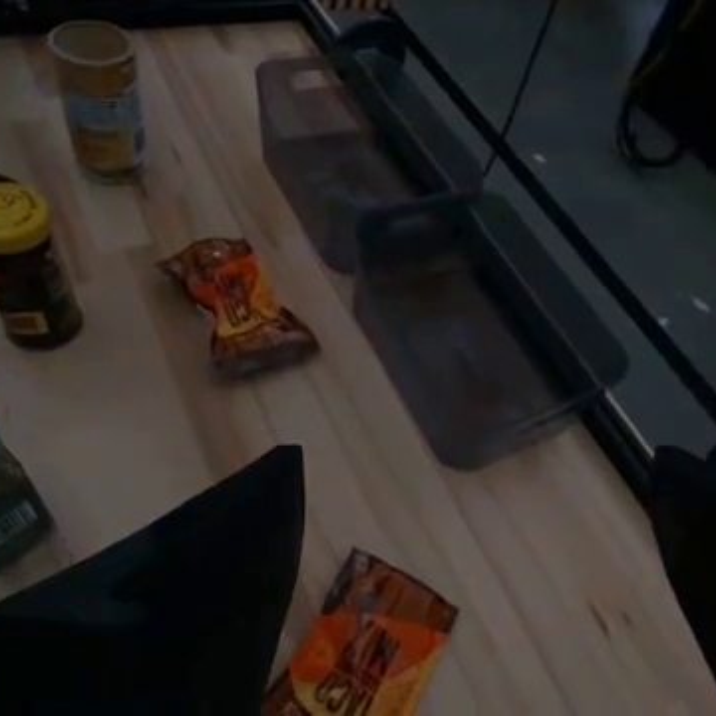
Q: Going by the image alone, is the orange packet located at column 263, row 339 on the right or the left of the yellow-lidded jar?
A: Right
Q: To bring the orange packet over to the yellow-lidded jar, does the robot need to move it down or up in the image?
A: Up
